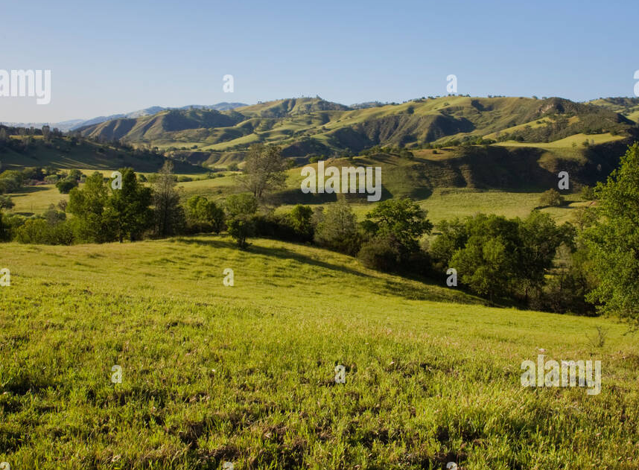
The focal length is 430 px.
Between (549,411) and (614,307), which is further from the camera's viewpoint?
(614,307)

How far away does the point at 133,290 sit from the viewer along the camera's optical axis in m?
19.7

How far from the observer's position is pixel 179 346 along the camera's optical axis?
32.5ft

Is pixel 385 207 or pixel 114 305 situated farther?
pixel 385 207

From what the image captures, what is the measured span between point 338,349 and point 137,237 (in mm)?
62056

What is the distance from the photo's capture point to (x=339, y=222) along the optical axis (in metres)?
68.8

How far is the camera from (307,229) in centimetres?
7166

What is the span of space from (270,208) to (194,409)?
67393mm

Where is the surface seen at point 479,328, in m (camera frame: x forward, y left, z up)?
(25.98, -9.87, -5.69)

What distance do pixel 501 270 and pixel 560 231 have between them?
18.5 meters

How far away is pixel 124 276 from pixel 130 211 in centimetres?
2892

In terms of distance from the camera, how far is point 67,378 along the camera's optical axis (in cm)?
781

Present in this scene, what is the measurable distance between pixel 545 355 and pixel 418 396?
8.41m

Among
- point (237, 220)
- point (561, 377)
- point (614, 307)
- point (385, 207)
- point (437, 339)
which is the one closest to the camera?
point (561, 377)

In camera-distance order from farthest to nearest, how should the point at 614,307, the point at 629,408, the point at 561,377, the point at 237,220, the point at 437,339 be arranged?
the point at 237,220
the point at 614,307
the point at 437,339
the point at 561,377
the point at 629,408

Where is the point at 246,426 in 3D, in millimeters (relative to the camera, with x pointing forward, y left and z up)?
(6454, 1049, -2799)

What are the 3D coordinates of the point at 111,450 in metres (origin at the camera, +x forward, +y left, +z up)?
(5.73, 2.65, -2.74)

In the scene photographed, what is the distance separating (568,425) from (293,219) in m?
65.7

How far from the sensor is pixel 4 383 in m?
7.43

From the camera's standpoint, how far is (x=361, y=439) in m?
6.15

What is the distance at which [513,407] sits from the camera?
23.1ft

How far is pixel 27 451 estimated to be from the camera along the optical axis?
18.5 ft
